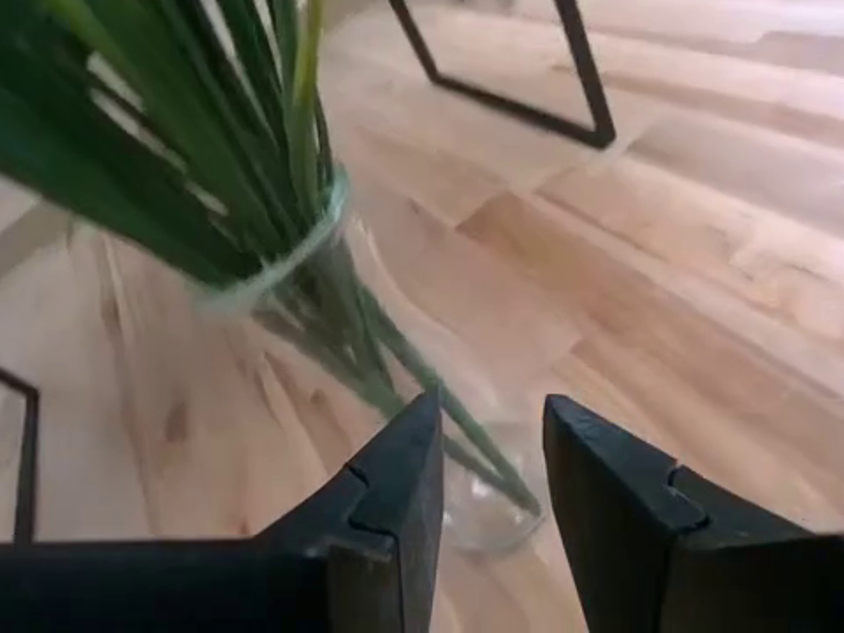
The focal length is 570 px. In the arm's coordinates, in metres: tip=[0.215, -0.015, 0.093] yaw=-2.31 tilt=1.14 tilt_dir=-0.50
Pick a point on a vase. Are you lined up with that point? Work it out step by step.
Vase: at (324, 298)
Where the gripper would land if lowered vertically: (632, 574)
Error right in the image ≈ -0.033 m
Error up in the image ≈ 0.028 m
Image right, in the arm's axes = (cos(yaw), sin(yaw)) = (cos(-2.31), sin(-2.31)) = (-0.674, -0.739)
Image up, in the arm's axes = (-sin(yaw), cos(yaw)) = (0.739, -0.674)
Move = error right · image right + error up · image up = -0.033 · (-0.674, -0.739) + 0.028 · (0.739, -0.674) = (0.043, 0.006) m
Target = tip + move = (0.215, -0.015) + (0.043, 0.006) = (0.258, -0.009) m
Distance to move = √(0.043² + 0.006²) = 0.043 m
Lined up (within 0.02 m)? 0.043 ≥ 0.02, so no
